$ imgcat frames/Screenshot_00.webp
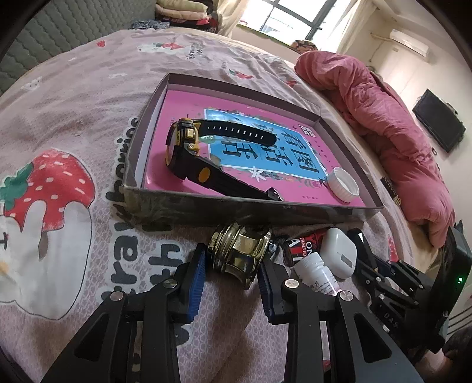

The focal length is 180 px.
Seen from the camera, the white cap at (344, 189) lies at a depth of 8 inches.
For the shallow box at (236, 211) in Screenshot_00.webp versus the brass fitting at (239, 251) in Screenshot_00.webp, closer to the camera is the brass fitting.
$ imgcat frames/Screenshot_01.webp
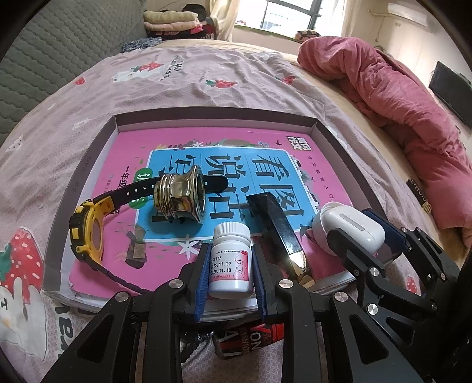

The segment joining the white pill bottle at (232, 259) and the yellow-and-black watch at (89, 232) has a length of 4 inches.
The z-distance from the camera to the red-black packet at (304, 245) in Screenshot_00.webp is 6 inches.
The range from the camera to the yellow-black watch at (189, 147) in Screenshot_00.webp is 4 inches.
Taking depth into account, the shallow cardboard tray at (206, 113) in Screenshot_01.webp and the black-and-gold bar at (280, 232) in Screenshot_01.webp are 7 inches apart.
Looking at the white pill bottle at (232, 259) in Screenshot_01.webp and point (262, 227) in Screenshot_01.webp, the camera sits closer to the white pill bottle at (232, 259) in Screenshot_01.webp.
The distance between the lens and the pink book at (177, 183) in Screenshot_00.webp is 5 inches.
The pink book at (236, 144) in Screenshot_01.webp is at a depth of 8 inches.
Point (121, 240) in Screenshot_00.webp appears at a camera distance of 4 inches.
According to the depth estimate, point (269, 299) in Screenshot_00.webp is 3 inches from the camera.
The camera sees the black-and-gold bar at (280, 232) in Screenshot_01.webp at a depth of 5 inches.
